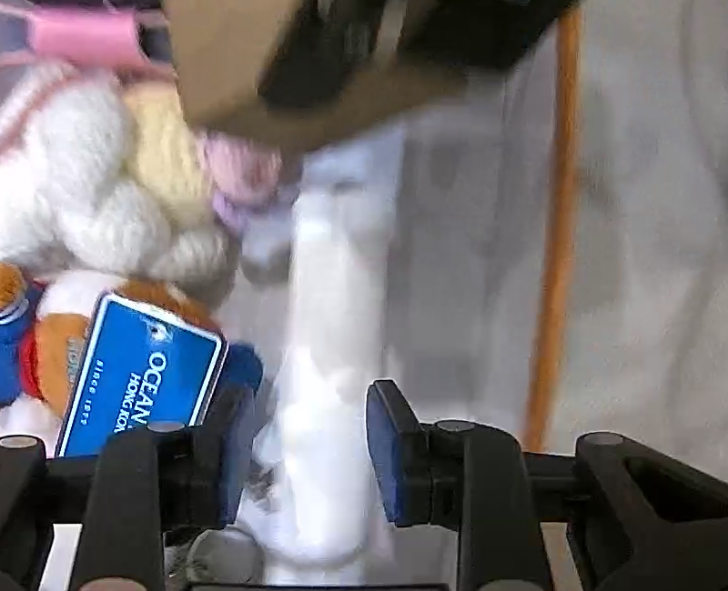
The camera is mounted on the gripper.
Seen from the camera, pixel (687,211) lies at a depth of 25.8 cm.
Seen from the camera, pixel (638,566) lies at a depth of 6.5 cm.
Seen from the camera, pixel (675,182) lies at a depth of 25.9 cm.
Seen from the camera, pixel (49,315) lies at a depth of 18.0 cm.
